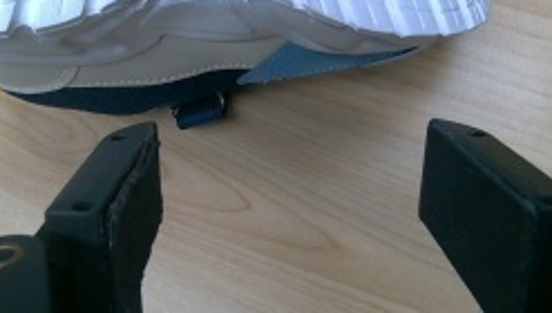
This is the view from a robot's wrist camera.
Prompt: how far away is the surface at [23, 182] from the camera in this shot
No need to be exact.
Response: 22cm

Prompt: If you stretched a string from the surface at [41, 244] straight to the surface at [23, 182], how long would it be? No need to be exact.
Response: 17cm

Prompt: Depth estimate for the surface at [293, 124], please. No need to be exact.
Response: 22cm

